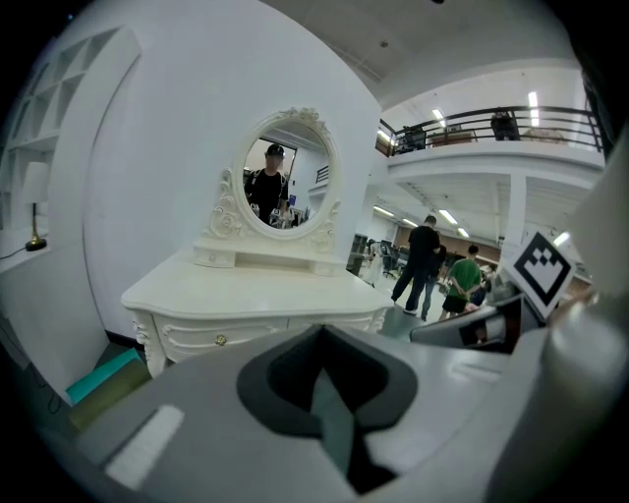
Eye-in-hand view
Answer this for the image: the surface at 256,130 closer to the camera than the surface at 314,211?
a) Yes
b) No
a

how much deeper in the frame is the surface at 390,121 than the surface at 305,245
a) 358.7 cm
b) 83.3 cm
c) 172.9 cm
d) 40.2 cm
c

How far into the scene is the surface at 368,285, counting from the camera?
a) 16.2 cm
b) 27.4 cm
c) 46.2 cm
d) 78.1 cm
d

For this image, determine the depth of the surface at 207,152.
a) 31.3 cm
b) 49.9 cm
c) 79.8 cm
b

